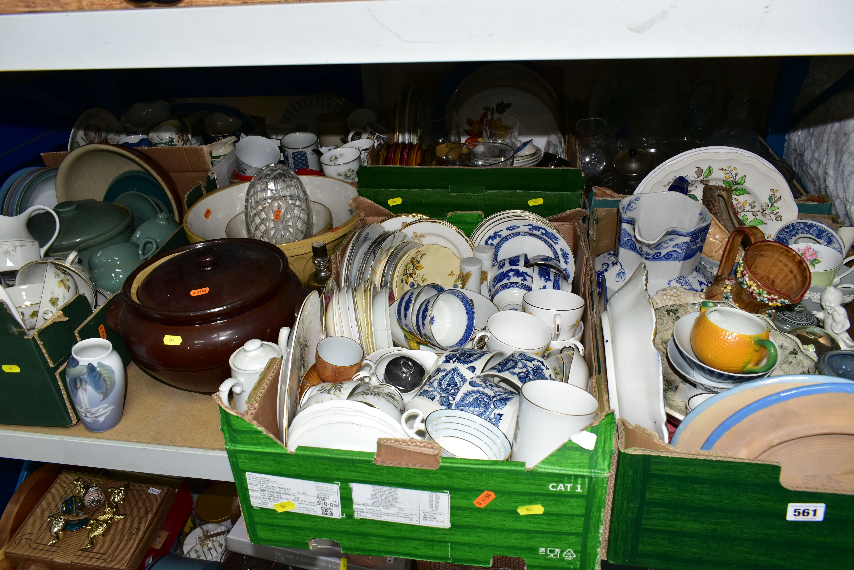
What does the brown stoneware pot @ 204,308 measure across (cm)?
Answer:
24.1cm
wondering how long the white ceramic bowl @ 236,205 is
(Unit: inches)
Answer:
13.0in
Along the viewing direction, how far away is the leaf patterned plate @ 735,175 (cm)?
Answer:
108.2cm
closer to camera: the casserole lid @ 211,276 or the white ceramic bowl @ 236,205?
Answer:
the casserole lid
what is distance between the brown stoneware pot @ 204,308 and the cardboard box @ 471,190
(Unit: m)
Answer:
0.509m
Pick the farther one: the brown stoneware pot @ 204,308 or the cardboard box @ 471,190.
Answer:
the cardboard box
